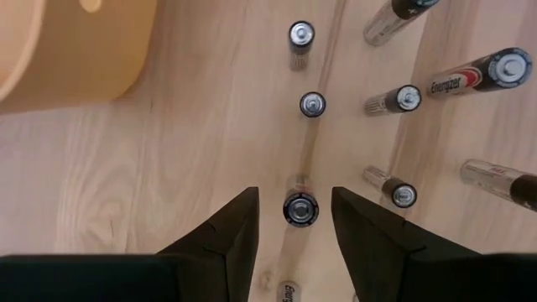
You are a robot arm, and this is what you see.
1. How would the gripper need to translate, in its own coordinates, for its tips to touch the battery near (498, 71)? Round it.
Right by 7 centimetres, up by 5 centimetres, forward by 0 centimetres
